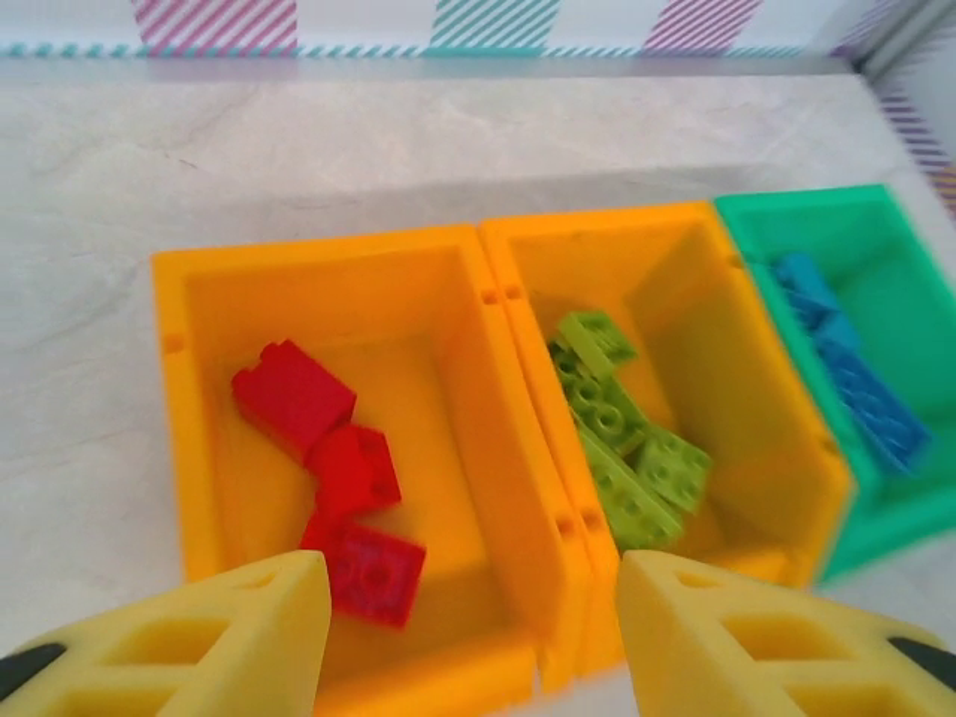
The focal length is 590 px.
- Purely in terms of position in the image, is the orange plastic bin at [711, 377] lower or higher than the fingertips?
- higher
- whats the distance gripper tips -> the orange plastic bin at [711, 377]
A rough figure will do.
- about 224 mm
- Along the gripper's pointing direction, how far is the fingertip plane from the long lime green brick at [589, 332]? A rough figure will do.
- about 189 mm
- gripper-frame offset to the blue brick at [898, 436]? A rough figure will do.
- 212 mm right; 88 mm down; 173 mm forward
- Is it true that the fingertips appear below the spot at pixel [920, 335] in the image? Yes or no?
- yes
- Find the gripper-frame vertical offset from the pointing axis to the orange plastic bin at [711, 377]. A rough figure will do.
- 59 mm down
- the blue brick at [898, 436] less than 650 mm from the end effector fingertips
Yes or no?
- yes
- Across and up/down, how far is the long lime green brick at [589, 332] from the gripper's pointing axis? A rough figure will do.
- 57 mm right; 38 mm down
